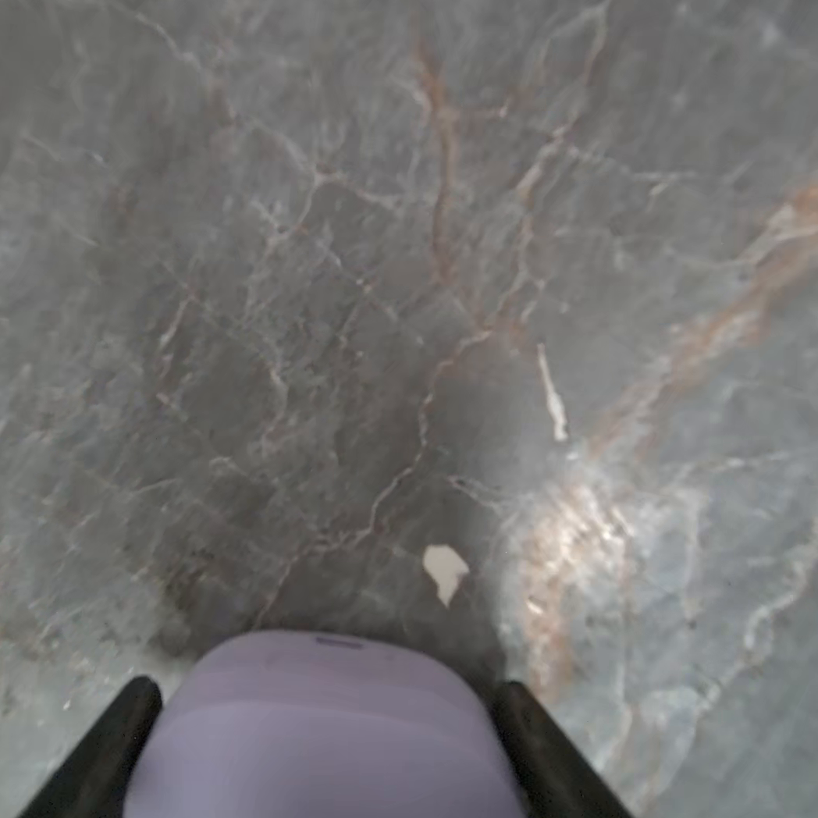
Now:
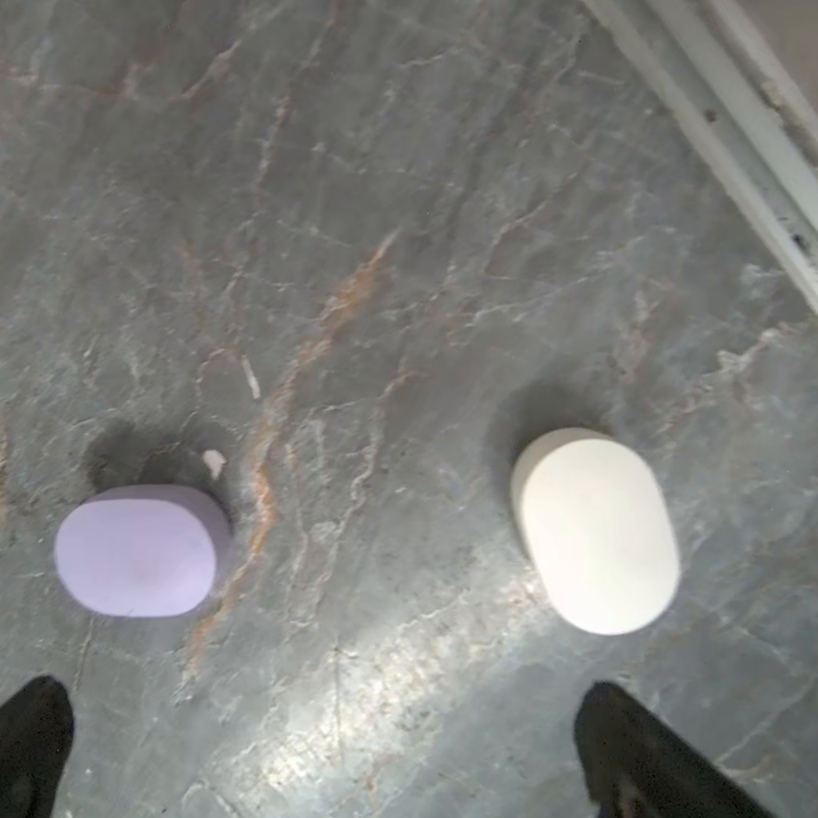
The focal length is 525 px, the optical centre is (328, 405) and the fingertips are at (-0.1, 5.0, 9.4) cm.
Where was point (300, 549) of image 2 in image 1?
[612, 735]
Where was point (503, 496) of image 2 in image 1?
out of view
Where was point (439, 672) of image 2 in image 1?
out of view
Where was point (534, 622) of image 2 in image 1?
out of view
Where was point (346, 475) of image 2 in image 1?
[740, 602]
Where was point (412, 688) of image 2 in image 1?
out of view
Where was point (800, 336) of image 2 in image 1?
out of view
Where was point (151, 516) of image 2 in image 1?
[365, 732]
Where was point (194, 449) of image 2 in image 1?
[403, 543]
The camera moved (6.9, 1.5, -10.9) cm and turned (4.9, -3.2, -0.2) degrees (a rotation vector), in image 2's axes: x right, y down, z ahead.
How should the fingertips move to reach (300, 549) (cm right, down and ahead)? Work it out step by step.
In image 1: (612, 735)
Lens distortion: small
Corrected for the turn = (612, 735) rotated by (-4.9, 3.2, 0.2) degrees = (669, 816)
Disparity in x = 669 − 300 = 369 px
Pixels from centre = 669 − 328 = 341 px
Depth = (focal length × move right − pixels from centre × move ahead) / disparity = (525 × 6.9 − 341 × (-10.9)) / 369 = (3622.5 − (-3716.9)) / 369 = 7339.4 / 369 = 19.9 cm
Right of the camera ≈ -1.1 cm
Down from the camera ≈ 5.1 cm
From the fingertips = (right, down, depth) − fingertips = (-1.1, 5.1, 19.9) − (-0.1, 5.0, 9.4) = (-1.0, 0.1, 10.5) cm
Would closing now pinch that exact spot? no
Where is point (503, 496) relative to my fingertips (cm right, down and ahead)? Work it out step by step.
In image 1: out of view, so can't triangulate
Depth ≈ 18.5 cm
Right of the camera ≈ 6.2 cm
Down from the camera ≈ 3.0 cm
From the fingertips = (right, down, depth) − fingertips = (6.2, 3.0, 18.5) − (-0.1, 5.0, 9.4) = (6.3, -2.0, 9.1) cm
Would closing now pinch that exact spot? no
